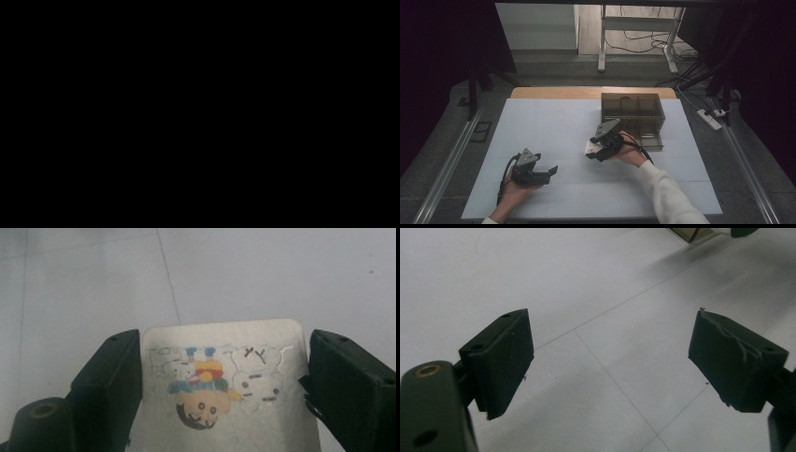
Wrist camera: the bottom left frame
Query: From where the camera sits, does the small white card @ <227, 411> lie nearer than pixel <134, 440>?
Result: Yes.
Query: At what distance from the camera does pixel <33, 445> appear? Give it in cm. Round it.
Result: ~6 cm.
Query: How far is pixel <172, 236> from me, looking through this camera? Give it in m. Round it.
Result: ~0.21 m.
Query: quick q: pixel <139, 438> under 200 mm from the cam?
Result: Yes.
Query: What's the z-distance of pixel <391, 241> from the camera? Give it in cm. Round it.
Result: ~21 cm.
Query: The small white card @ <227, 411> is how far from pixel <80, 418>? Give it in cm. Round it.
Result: ~4 cm.
